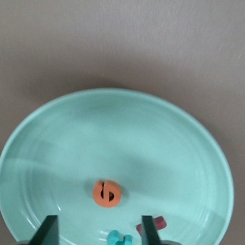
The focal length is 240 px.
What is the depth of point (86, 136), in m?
0.205
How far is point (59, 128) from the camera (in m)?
0.200
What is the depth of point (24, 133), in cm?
19.0
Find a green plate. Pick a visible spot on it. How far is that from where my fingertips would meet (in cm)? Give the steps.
Where the fingertips would meet: at (99, 227), depth ≈ 16.4 cm
Green plate: at (69, 140), depth ≈ 20.7 cm
Ahead = object depth − fingertip depth = 20.7 − 16.4 = 4.3 cm
Right of the fingertips ≈ -2.8 cm
Down from the fingertips ≈ -5.9 cm
Total distance = √(ahead² + right² + down²) = √(4.3² + (-2.8)² + (-5.9)²) = 7.8 cm
